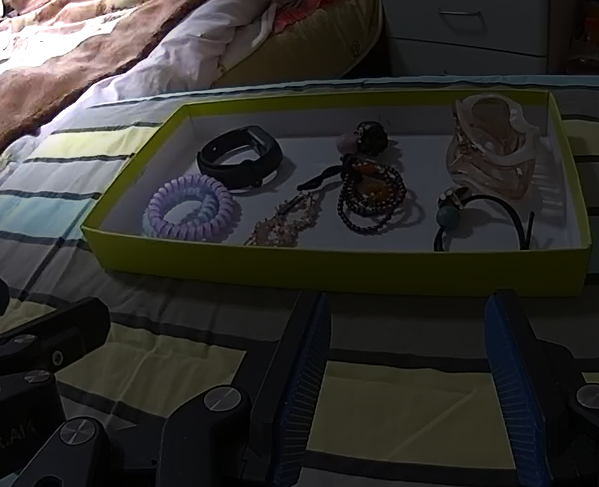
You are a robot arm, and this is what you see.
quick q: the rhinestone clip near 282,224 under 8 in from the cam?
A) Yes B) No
B
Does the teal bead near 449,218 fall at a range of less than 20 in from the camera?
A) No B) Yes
B
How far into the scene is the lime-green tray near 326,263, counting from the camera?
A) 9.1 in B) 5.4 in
A
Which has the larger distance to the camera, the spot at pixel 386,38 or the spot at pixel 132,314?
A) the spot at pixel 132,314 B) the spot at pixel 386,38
B
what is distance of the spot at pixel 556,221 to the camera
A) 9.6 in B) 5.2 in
A
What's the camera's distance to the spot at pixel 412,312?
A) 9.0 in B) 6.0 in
A
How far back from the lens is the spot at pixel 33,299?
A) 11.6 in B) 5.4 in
A
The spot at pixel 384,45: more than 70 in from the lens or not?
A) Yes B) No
B
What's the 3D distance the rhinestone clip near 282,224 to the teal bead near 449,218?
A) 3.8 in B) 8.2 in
A
